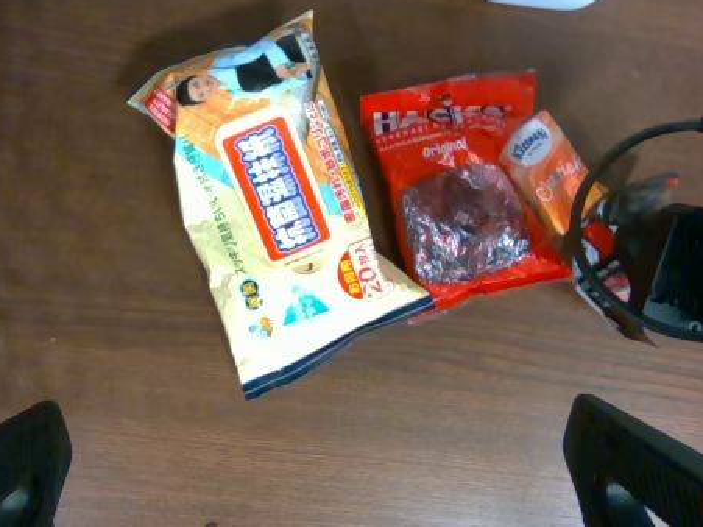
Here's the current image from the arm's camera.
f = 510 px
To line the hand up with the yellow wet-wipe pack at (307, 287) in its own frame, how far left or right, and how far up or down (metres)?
The gripper should go 0.008 m left and 0.096 m down.

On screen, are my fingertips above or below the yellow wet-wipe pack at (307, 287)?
The fingertips appear below the yellow wet-wipe pack at (307, 287) in the photo.

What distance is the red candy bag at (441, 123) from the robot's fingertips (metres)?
Something like 0.278 m.

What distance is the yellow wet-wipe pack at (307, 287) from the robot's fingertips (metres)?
Something like 0.234 m.

